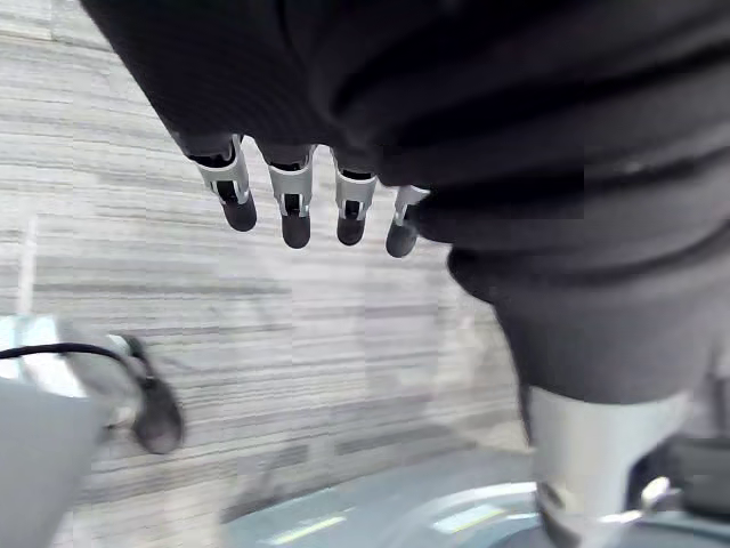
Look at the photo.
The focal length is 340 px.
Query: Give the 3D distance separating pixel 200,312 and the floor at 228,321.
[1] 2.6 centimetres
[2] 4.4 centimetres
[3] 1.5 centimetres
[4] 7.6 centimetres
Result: [2] 4.4 centimetres
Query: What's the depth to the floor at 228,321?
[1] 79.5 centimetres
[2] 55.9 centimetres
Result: [2] 55.9 centimetres
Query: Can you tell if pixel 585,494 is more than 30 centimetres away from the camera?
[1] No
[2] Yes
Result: [1] No
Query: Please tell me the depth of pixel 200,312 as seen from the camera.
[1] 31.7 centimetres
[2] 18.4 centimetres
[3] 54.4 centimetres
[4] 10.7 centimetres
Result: [3] 54.4 centimetres
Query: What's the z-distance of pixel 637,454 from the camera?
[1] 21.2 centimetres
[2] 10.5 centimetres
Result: [2] 10.5 centimetres
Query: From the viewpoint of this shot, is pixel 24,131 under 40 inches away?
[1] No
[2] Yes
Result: [2] Yes
